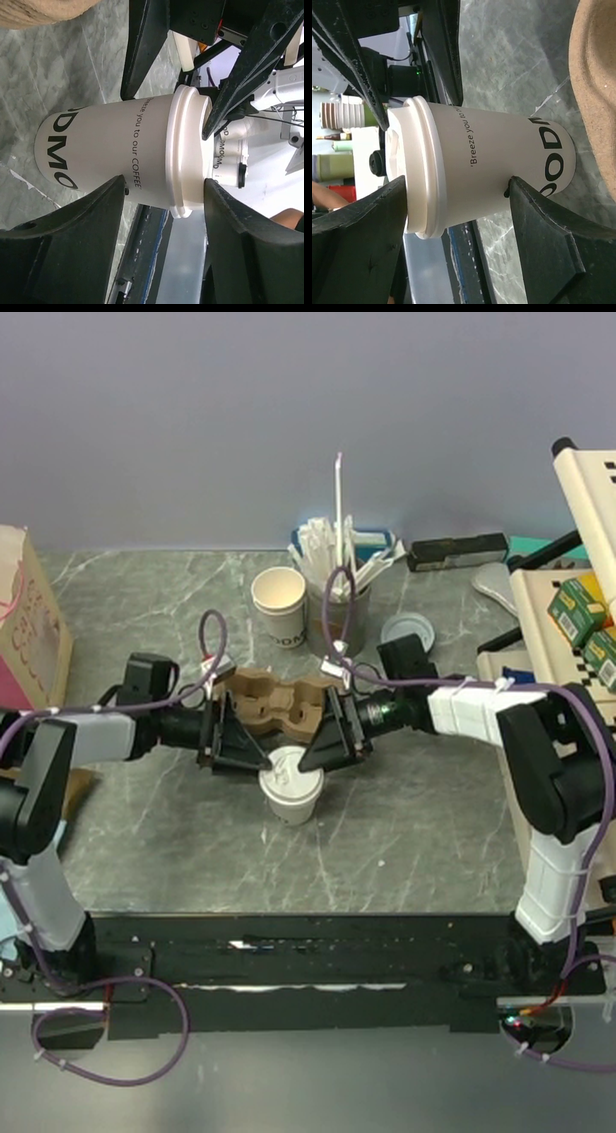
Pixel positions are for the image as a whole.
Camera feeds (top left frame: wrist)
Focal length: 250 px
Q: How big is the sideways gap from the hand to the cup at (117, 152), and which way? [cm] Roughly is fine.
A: Left 3 cm
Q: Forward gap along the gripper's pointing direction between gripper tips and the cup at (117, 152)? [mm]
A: 13 mm
